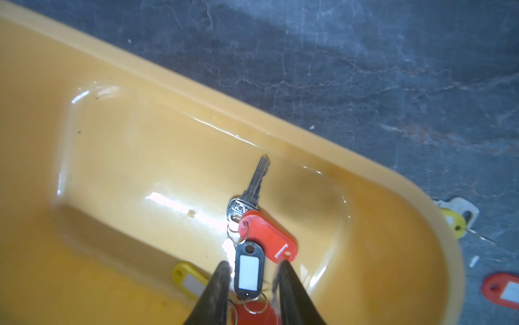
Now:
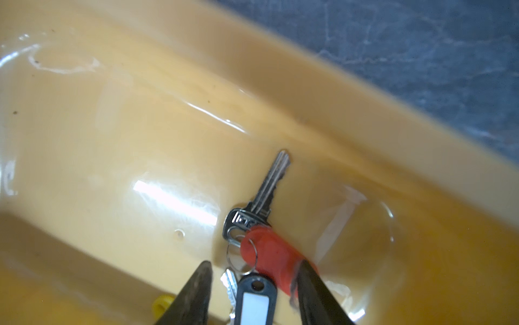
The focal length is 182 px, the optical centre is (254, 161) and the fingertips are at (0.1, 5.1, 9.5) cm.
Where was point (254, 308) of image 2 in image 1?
[248, 266]
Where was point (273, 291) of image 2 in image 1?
[262, 252]
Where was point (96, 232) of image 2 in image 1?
[131, 216]
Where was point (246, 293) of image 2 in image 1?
[242, 255]
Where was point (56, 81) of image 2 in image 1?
[108, 109]
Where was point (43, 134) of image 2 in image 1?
[98, 146]
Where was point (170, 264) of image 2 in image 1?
[185, 237]
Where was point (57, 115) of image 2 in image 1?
[108, 132]
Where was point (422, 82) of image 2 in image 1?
[348, 97]
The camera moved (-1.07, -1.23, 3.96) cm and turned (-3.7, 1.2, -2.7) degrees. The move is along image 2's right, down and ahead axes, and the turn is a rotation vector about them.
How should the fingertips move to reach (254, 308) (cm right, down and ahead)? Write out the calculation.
In image 1: (248, 266)
Lens distortion: small
Corrected for the turn = (248, 266) rotated by (3.7, -1.2, 2.7) degrees = (240, 251)
Parallax in y = 251 − 308 = -57 px
Pixels from centre = 251 − 161 = 90 px
Depth = (focal length × move down − pixels from centre × move ahead) / parallax = (182 × (-1.23) − 90 × 3.96) / (-57) = (-223.86 − 356.4) / (-57) = -580.26 / (-57) = 10.2 cm
Right of the camera ≈ 0.0 cm
Down from the camera ≈ 7.7 cm
Offset = (right, down, depth) − fingertips = (0.0, 7.7, 10.2) − (0.1, 5.1, 9.5) = (-0.1, 2.6, 0.7) cm
Between the fingers? no
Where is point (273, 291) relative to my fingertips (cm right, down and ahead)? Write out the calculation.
In image 1: (262, 252)
Lens distortion: small
Corrected for the turn = (262, 252) rotated by (3.7, -1.2, 2.7) degrees = (254, 238)
Parallax in y = 238 − 291 = -53 px
Pixels from centre = 238 − 161 = 77 px
Depth = (focal length × move down − pixels from centre × move ahead) / parallax = (182 × (-1.23) − 77 × 3.96) / (-53) = (-223.86 − 304.92) / (-53) = -528.78 / (-53) = 10.0 cm
Right of the camera ≈ 1.1 cm
Down from the camera ≈ 6.6 cm
Offset = (right, down, depth) − fingertips = (1.1, 6.6, 10.0) − (0.1, 5.1, 9.5) = (1.0, 1.5, 0.5) cm
Between the fingers? maybe
